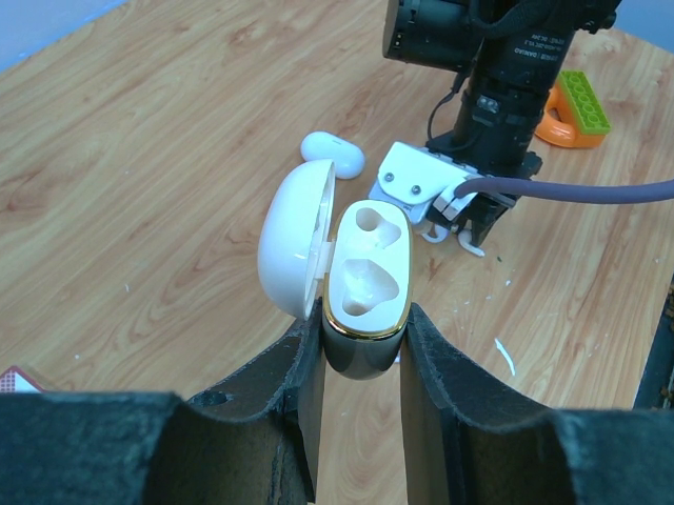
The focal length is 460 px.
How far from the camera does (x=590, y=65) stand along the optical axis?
1.913 ft

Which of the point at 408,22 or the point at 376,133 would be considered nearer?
the point at 408,22

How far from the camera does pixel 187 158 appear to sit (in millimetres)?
469

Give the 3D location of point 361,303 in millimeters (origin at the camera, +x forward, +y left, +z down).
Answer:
(116, -6, 13)

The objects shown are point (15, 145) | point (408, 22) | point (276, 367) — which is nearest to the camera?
point (276, 367)

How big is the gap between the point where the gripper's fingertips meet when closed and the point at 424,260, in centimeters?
28.3

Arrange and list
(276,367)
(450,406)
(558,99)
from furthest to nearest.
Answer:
(558,99) → (276,367) → (450,406)

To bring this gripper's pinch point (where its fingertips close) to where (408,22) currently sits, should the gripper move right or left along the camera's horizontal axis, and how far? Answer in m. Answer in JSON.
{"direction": "right", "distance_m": 0.033}

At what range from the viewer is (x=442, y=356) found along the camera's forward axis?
0.098m

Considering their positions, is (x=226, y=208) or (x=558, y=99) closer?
(x=226, y=208)

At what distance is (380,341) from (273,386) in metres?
0.034

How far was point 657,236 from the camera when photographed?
448 mm

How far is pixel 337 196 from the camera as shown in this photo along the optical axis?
0.454 m

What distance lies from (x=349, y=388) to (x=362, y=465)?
5.7 cm

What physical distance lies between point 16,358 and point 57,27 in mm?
388

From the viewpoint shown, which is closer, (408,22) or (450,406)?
(450,406)

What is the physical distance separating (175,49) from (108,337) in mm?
352

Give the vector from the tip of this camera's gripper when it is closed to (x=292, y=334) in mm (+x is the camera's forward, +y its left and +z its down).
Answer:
(-36, 20, 1)

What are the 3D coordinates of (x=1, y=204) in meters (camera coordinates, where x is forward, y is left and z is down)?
(0.431, 0.303, -0.043)

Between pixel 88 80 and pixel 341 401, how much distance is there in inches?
17.31

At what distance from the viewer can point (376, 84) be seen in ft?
1.769

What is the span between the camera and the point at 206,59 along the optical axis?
0.544m

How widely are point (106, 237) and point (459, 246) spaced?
1.058ft

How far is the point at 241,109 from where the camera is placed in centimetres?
50.5

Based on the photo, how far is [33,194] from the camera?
0.438 metres

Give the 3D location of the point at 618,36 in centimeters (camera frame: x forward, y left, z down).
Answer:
(62.0, -40.2, -31.0)

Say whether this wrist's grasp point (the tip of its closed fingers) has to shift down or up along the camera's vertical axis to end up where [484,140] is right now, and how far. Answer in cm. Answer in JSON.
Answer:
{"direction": "up", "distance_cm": 9.7}
